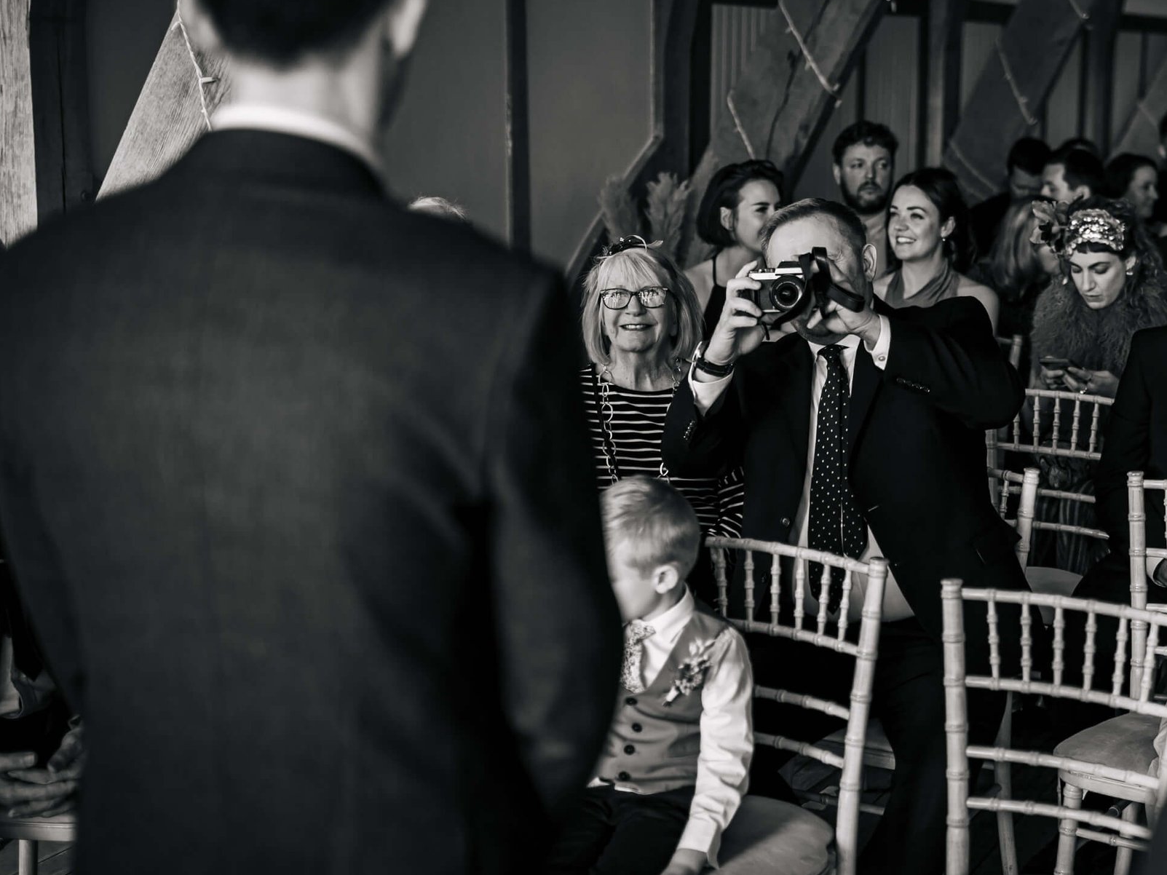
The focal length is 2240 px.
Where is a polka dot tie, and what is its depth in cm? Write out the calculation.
Position in the image: (832, 470)
Endpoints: (828, 345), (836, 554)
Span in pixels = √((836 - 828)² + (554 - 345)²) = 209 px
Real span ≈ 34.5 cm
Distance = focal length · real span / span in pixels = 2240 · 34.5 / 209 = 369.8 cm
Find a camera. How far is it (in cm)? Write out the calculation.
Position in the image: (798, 288)
Endpoints: (741, 292), (863, 298)
Span in pixels = √((863 - 741)² + (298 - 292)²) = 122 px
Real span ≈ 18.8 cm
Distance = focal length · real span / span in pixels = 2240 · 18.8 / 122 = 345.2 cm
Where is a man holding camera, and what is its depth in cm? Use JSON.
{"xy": [861, 488], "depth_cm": 365.2}
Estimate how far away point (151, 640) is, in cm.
216.6
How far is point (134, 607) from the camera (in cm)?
216.6
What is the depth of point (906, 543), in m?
3.636
